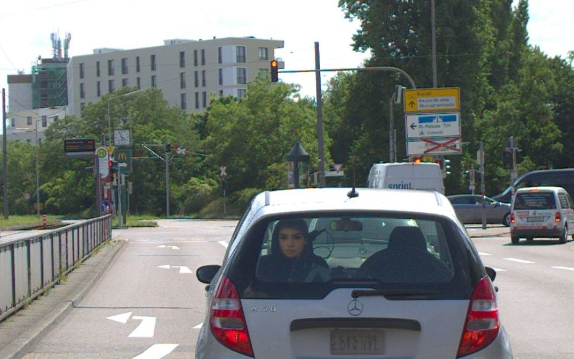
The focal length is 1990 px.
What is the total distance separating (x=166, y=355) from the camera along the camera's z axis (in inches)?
750

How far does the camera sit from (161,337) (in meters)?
21.5

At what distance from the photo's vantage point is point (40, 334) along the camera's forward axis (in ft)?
67.5

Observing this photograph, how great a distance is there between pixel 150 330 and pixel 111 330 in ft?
1.46

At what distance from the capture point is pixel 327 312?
1036 cm

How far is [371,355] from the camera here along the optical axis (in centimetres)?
1033

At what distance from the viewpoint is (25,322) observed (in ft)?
73.1

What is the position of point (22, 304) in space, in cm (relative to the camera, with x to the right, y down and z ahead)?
(-312, 146, 2326)

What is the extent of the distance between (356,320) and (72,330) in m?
12.6

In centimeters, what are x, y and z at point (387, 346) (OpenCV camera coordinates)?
(53, 87, 1044)

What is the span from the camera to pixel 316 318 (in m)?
10.3

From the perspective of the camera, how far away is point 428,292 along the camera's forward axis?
10316 mm

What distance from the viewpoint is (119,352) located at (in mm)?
19409

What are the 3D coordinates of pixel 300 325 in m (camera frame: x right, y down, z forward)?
(0.07, 0.75, 10.34)

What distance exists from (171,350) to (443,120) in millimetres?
56965
